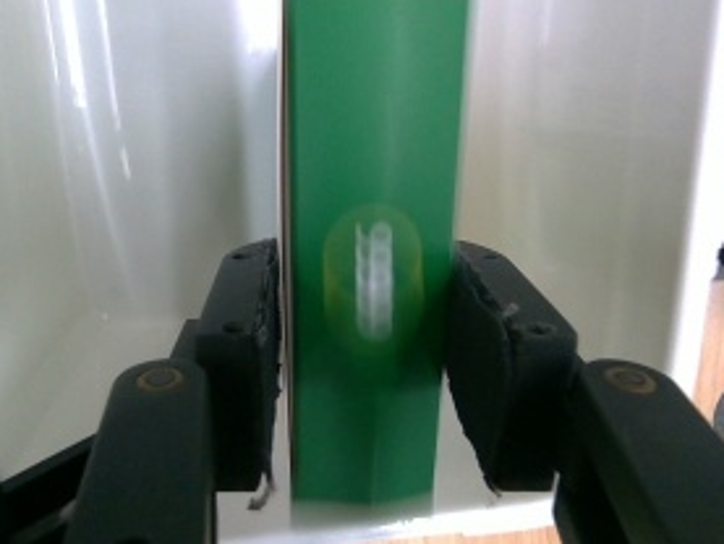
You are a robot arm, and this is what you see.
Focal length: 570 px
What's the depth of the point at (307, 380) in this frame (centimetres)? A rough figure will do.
I'd say 9 centimetres.
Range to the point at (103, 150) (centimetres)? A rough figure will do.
The point at (103, 150) sits about 21 centimetres away.
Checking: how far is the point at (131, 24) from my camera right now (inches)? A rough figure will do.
Roughly 8 inches.
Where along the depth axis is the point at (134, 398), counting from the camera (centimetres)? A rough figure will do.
The camera is 6 centimetres from the point at (134, 398).
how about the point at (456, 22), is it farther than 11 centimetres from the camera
No
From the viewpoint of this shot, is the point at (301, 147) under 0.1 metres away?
Yes
